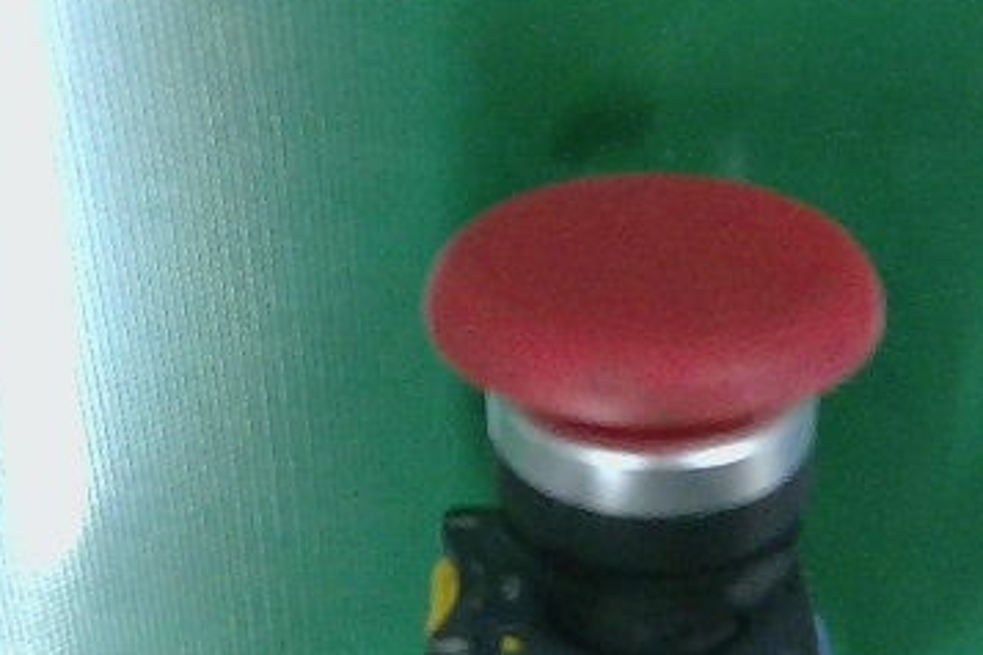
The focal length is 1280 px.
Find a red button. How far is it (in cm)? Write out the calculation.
Location: (640, 309)
Endpoints: (428, 310), (882, 310)
Span in pixels = 882 − 428 = 454 px
True span ≈ 4.3 cm
Distance = focal length × true span / span in pixels = 1280 × 4.3 / 454 = 12.1 cm
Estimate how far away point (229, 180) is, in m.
0.136
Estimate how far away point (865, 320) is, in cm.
12.0
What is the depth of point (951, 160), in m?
0.136
